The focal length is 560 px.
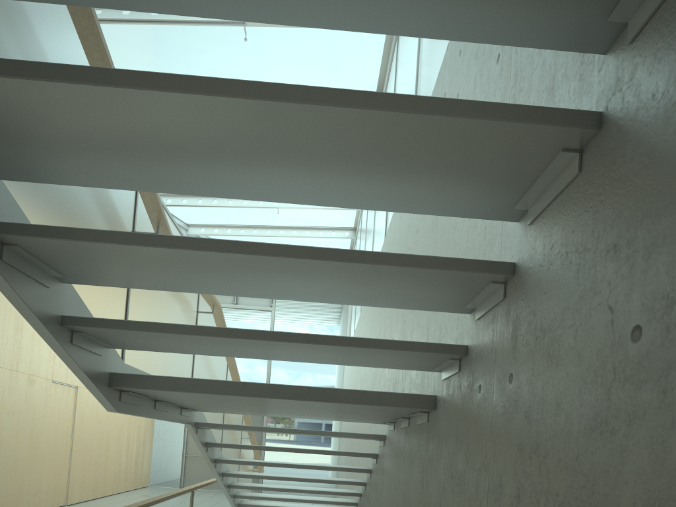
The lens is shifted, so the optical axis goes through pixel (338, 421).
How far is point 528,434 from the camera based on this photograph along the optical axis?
4.74 ft

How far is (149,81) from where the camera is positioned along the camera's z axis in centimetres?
113

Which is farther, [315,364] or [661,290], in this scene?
[315,364]

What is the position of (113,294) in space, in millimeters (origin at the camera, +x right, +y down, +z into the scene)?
(-1044, -591, 2604)

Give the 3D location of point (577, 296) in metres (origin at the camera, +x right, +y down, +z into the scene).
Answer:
(0.52, -0.27, 1.22)

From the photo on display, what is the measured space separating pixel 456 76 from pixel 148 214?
5.35 ft

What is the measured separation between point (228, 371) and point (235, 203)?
6.51 meters

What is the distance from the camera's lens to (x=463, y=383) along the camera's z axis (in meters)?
2.15

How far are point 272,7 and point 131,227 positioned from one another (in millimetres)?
1917

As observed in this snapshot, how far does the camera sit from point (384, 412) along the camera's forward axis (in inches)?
120

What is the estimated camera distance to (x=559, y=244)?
1331 millimetres

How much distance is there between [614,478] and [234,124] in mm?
1072

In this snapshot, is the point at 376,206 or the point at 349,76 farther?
the point at 349,76

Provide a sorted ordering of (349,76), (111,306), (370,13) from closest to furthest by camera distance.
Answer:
1. (370,13)
2. (111,306)
3. (349,76)

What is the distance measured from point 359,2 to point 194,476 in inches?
547

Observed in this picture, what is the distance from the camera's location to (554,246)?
53.5 inches

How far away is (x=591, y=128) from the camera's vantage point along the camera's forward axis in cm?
116

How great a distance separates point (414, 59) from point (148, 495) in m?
9.94

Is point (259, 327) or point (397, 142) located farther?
point (259, 327)

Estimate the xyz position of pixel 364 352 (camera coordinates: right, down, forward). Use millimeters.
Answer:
(102, -270, 2190)

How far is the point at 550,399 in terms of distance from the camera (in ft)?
4.32

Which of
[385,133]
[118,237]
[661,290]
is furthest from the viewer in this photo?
[118,237]

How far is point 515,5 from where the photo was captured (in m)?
1.05
